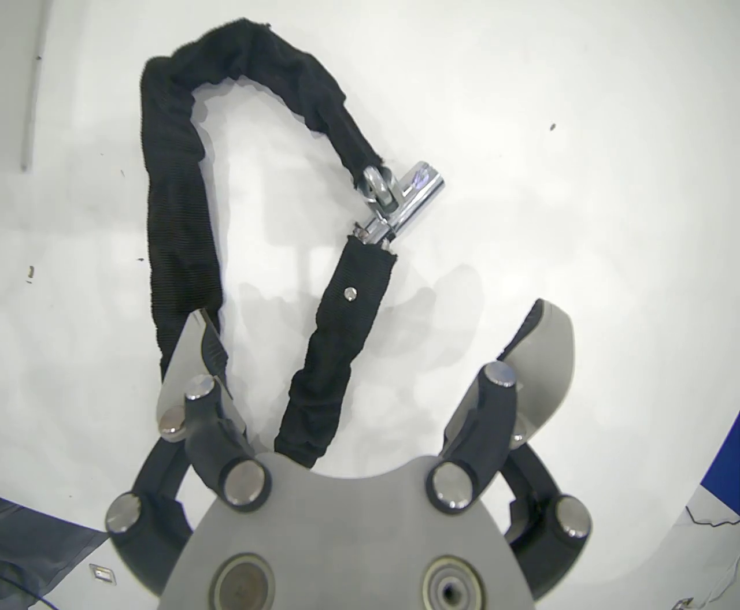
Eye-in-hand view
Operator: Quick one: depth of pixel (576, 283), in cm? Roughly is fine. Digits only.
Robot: 16
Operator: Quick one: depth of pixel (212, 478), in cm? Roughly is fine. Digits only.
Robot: 6
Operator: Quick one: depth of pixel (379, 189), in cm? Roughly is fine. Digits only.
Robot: 12
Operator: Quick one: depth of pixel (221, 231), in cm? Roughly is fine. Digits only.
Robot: 15
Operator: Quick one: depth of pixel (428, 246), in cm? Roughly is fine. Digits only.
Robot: 16
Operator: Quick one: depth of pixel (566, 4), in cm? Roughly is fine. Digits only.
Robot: 13
